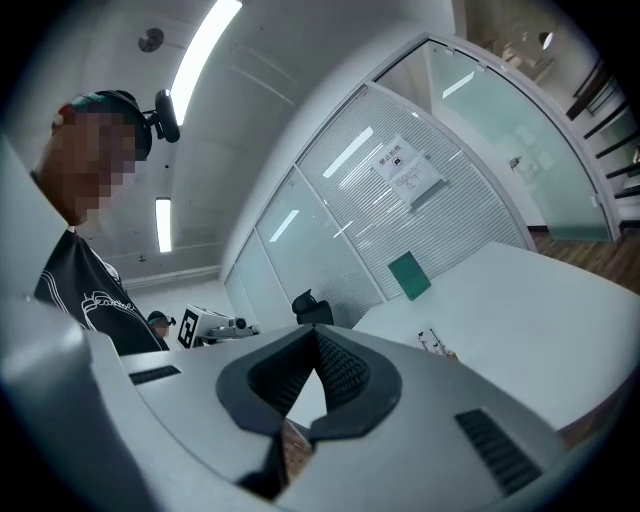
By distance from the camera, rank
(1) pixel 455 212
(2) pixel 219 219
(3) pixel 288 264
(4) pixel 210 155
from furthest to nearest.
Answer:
1. (2) pixel 219 219
2. (4) pixel 210 155
3. (3) pixel 288 264
4. (1) pixel 455 212

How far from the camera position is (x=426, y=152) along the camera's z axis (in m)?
0.807

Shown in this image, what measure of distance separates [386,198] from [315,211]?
0.675m

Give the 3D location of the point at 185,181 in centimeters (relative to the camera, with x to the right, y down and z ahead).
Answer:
(-238.9, -125.7, 204.7)

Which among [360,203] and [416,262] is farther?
[360,203]

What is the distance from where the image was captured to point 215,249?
344.9 centimetres

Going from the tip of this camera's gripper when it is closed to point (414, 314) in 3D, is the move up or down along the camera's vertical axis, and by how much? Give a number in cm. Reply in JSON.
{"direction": "down", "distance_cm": 24.8}

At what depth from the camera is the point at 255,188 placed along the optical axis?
204.7 cm

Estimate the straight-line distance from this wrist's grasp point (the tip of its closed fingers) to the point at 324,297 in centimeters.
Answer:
144.7

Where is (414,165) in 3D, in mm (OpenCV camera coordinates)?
(666, -598, 865)

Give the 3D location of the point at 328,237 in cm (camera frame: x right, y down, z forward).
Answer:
(9.1, -12.9, 138.9)

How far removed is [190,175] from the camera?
6.651ft

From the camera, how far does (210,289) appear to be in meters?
3.140

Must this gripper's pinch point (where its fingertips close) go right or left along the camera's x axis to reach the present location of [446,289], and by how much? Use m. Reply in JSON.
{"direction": "right", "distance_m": 0.630}

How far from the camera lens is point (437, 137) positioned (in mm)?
734

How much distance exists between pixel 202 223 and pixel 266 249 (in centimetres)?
217.7

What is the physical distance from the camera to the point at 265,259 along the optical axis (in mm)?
2040

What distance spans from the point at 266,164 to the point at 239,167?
98.9 cm

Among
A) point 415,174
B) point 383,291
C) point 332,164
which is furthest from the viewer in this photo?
point 332,164

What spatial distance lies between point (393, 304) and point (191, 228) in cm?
397.2

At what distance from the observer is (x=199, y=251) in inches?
126.36

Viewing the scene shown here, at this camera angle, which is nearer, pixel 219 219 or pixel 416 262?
pixel 416 262

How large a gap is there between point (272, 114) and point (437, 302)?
278.4 cm

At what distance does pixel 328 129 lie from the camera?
1.238 metres

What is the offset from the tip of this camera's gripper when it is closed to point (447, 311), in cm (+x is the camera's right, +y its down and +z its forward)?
(49.3, 17.4, 34.0)

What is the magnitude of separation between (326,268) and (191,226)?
328.9 centimetres

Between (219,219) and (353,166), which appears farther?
(219,219)
